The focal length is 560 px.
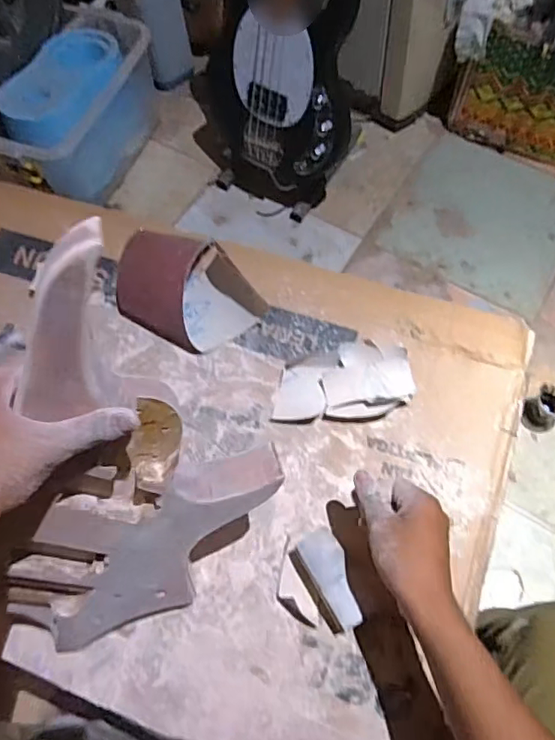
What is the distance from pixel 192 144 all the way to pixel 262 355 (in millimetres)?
887

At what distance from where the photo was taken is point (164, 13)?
4.183 ft

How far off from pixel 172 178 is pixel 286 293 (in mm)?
781

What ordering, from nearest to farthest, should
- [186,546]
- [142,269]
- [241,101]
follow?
[186,546] → [142,269] → [241,101]

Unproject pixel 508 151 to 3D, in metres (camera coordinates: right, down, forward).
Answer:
(0.545, -0.515, 1.317)

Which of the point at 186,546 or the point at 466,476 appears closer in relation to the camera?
the point at 186,546

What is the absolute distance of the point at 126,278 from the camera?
2.251ft

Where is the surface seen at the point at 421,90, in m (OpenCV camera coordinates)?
(0.331, -0.643, 1.287)

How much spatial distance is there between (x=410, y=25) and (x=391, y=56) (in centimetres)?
7.3

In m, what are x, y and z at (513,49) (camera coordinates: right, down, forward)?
(0.469, -0.636, 1.111)

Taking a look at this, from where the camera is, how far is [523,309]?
1174mm

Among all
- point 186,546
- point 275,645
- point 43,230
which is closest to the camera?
point 186,546

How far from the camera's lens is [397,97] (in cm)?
126.4

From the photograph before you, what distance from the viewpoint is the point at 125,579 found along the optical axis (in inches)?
19.63

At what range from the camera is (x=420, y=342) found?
650 mm

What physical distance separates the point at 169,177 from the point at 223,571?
101.8cm

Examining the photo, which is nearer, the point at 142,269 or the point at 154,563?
the point at 154,563

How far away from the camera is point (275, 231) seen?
125.6cm

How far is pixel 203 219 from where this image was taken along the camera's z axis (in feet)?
4.18

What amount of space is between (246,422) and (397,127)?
1.02m

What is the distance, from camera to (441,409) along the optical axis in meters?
0.62

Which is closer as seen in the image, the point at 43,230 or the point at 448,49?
the point at 43,230

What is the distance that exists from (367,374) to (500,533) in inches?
21.66
